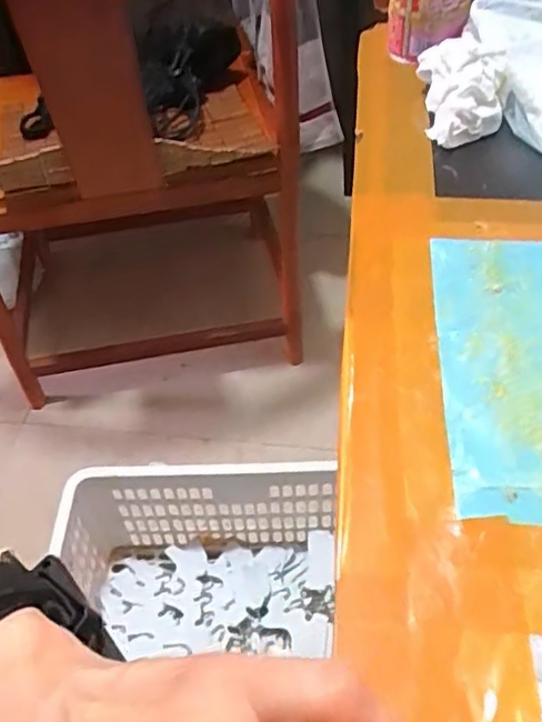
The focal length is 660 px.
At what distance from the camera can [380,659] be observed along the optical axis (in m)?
0.238

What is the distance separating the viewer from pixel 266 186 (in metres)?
1.025

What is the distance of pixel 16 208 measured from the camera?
0.980 meters

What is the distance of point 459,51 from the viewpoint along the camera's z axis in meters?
0.453

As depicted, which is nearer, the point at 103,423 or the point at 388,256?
the point at 388,256

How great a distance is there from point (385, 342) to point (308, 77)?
0.837 meters

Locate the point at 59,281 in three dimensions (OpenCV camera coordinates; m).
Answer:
(-0.507, -0.191, 1.557)

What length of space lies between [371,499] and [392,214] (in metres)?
0.190

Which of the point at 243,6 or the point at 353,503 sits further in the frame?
the point at 243,6

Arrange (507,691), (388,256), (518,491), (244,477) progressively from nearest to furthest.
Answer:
1. (507,691)
2. (518,491)
3. (388,256)
4. (244,477)

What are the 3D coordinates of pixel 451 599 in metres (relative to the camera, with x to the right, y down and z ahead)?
(0.065, 0.086, 0.248)

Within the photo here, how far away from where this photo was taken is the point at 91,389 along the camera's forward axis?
1.266 meters

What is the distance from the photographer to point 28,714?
194 millimetres

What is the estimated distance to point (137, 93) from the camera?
1.181m

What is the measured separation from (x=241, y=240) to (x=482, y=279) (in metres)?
1.242

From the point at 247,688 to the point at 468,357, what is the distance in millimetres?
195

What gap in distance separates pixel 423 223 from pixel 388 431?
5.90 inches

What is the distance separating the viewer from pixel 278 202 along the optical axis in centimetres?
106.0

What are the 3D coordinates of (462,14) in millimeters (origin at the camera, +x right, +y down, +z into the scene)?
(148, -267, 491)

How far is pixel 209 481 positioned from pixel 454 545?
0.657 m

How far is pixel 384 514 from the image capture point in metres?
0.272

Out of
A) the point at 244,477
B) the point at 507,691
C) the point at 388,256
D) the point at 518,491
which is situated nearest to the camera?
the point at 507,691

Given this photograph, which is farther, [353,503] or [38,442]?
[38,442]
